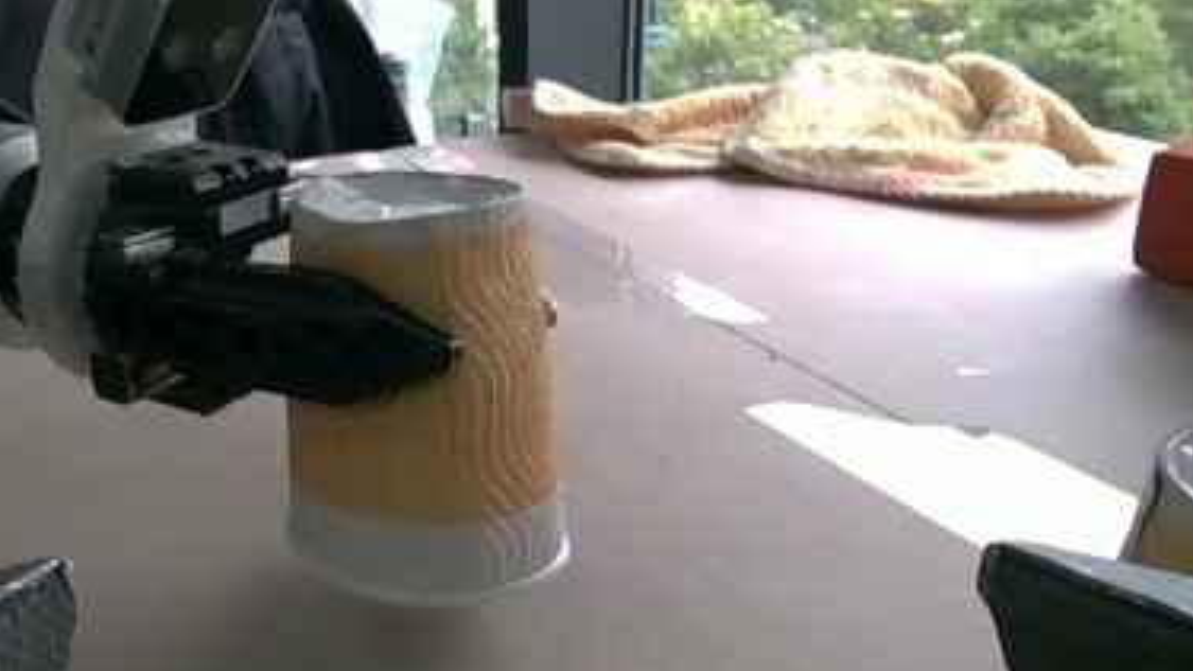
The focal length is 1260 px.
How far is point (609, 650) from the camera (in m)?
0.294
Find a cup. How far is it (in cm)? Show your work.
Location: (424, 500)
Opposite edges: (427, 173), (427, 605)
Size in the image = 605 - 173 = 432 px
True size ~ 10.0 cm
Distance from the camera = focal length * true size / size in the image = 1260 * 10.0 / 432 = 29.2 cm
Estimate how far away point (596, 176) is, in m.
0.657
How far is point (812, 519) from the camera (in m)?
0.338
